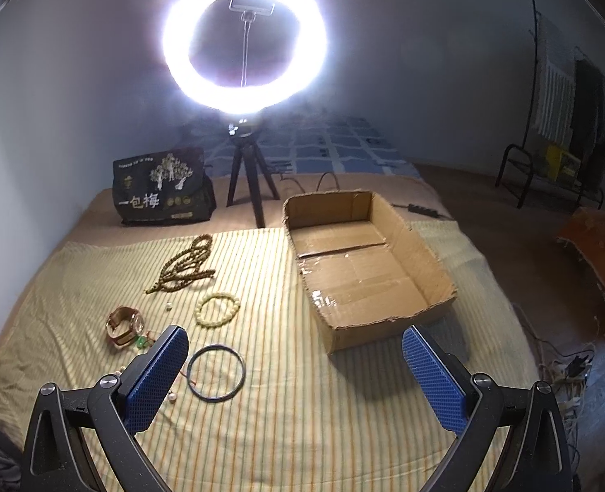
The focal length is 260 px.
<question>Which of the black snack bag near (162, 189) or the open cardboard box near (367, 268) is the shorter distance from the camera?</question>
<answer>the open cardboard box</answer>
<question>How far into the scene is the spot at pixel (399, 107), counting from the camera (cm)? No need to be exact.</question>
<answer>about 147cm</answer>
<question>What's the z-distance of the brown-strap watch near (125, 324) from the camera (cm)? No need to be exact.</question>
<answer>about 29cm</answer>
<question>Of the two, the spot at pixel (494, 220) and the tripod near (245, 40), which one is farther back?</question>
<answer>the spot at pixel (494, 220)</answer>
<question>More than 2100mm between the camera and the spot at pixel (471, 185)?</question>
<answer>no</answer>
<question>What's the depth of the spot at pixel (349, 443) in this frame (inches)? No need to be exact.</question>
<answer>about 7in</answer>
